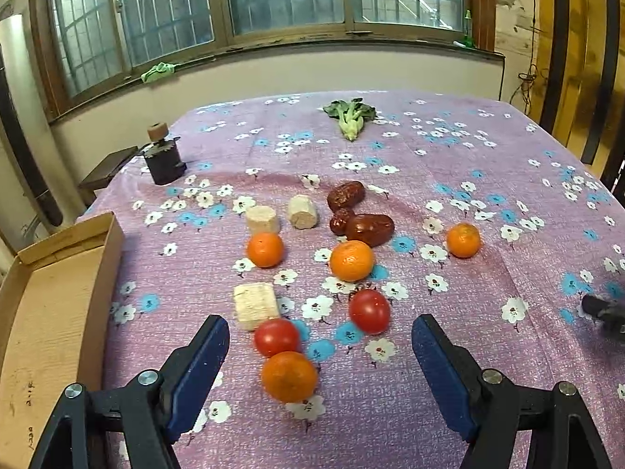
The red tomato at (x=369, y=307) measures 3 cm across.
